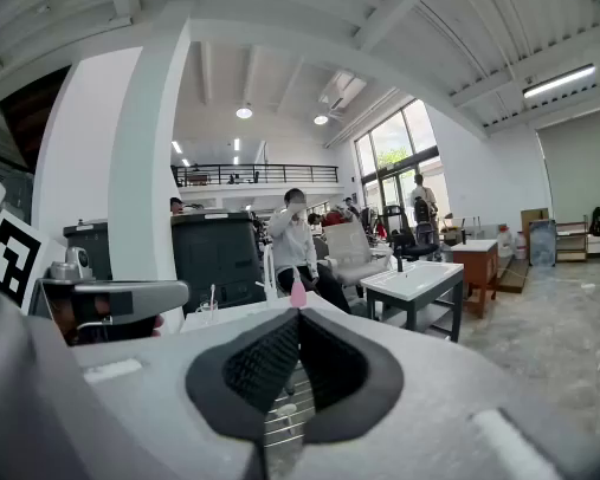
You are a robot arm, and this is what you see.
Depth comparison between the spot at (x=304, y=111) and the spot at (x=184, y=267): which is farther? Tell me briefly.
The spot at (x=304, y=111).

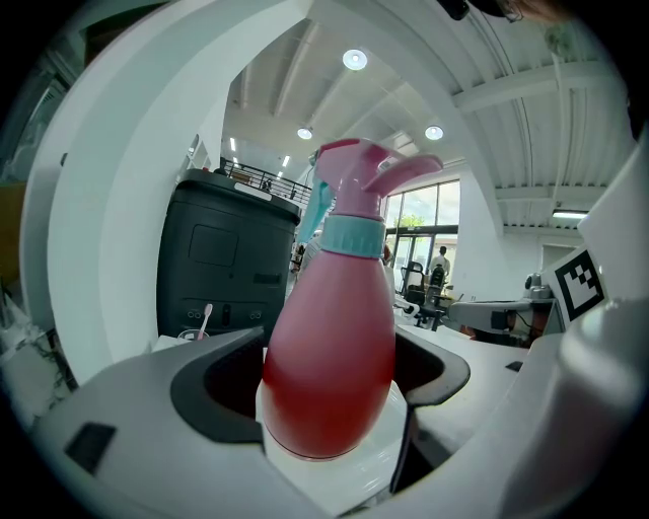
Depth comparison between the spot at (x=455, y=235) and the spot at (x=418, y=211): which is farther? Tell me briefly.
The spot at (x=418, y=211).

